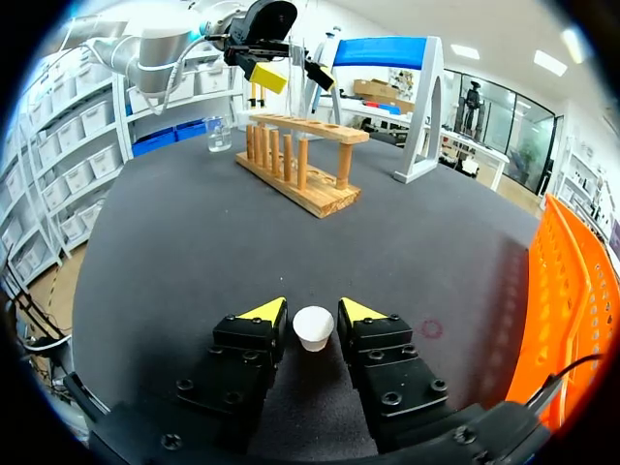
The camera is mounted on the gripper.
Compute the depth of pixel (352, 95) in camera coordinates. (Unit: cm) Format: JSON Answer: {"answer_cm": 297.5}
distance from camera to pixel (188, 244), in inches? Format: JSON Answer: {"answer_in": 6.9}
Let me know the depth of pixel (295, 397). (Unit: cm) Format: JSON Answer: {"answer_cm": 8.3}
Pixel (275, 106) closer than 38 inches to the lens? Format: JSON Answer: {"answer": false}
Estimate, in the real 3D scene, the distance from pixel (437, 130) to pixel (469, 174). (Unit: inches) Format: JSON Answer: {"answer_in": 114.2}
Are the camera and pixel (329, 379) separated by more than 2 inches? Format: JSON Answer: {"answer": true}
